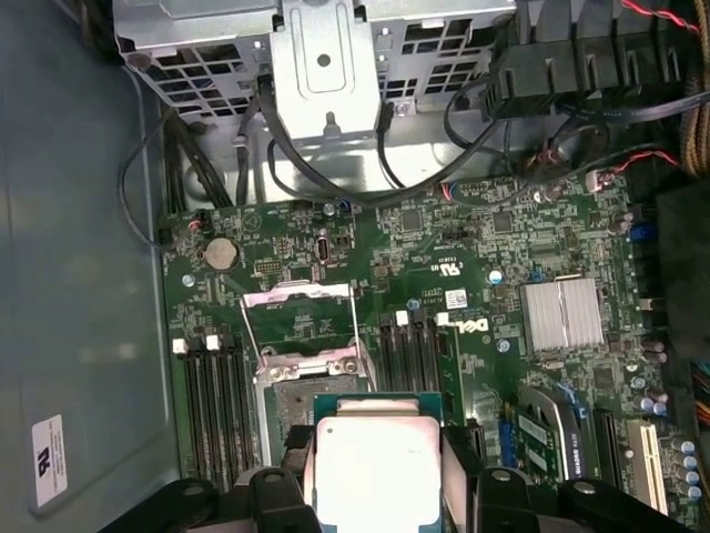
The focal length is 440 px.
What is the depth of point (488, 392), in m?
0.28
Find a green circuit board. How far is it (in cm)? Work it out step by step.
Position in the image: (445, 263)
Opposite edges: (173, 356), (642, 326)
Size in the image = √((642 − 173)² + (356 − 326)²) = 470 px
True size ≈ 29.3 cm
Distance from the camera = focal length × true size ÷ size in the image = 440 × 29.3 ÷ 470 = 27.4 cm
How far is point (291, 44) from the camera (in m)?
0.20
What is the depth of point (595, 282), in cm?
27.9
